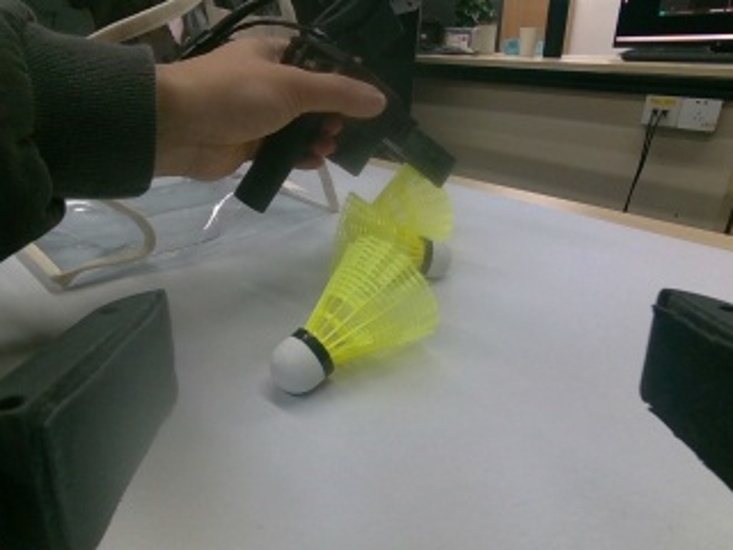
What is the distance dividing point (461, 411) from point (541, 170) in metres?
1.591

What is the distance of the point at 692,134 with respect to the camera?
1.349 metres

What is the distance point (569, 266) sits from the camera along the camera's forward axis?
1.187 feet

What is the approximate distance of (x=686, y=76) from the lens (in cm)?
130.6

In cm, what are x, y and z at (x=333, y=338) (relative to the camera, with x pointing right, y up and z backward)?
(-1.6, -3.0, -23.3)

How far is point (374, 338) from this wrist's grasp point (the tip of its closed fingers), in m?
0.129

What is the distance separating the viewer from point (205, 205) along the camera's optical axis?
482mm

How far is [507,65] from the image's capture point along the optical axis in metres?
1.564

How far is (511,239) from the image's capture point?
407 mm

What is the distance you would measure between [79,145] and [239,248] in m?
0.179

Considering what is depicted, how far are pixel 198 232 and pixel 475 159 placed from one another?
5.070ft

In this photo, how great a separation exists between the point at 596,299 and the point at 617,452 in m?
0.136

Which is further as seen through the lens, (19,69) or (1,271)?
(1,271)

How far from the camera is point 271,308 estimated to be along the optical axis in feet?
1.008

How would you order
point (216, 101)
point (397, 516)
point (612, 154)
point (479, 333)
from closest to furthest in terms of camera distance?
point (397, 516), point (216, 101), point (479, 333), point (612, 154)

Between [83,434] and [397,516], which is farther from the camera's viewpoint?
[397,516]

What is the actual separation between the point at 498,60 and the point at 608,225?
1.327m

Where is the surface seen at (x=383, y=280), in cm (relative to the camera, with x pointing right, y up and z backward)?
(0.8, -0.3, -23.8)

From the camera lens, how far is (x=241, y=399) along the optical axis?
0.757 feet

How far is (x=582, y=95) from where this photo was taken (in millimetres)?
1496

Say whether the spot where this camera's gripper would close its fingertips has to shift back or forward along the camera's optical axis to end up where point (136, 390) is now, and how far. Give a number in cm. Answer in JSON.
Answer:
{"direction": "back", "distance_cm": 3.4}

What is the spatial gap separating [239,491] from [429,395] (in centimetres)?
9.5

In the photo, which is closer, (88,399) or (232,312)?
(88,399)

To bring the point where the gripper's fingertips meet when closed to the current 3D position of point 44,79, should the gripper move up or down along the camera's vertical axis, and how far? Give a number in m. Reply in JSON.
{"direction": "up", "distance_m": 0.090}

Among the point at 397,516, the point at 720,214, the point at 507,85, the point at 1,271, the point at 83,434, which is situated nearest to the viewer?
the point at 83,434

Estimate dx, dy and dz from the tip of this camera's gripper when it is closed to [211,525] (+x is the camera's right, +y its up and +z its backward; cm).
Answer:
(-6.2, -7.9, -6.0)

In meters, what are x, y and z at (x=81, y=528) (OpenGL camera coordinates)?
(-0.037, -0.033, -0.064)
